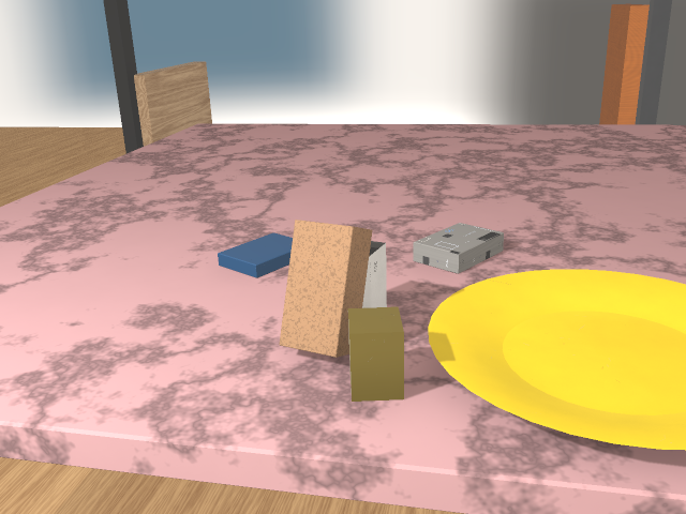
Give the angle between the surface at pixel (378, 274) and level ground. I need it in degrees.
~90°.

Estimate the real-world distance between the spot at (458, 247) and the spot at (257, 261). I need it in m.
~0.197m.

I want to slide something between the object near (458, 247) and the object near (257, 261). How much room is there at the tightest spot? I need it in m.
~0.107m.

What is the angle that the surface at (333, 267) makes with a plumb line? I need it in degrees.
~21°.

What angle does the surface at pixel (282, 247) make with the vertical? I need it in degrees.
~89°.

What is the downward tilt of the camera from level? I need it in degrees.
~21°.

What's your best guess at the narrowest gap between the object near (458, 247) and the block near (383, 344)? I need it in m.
~0.191m.

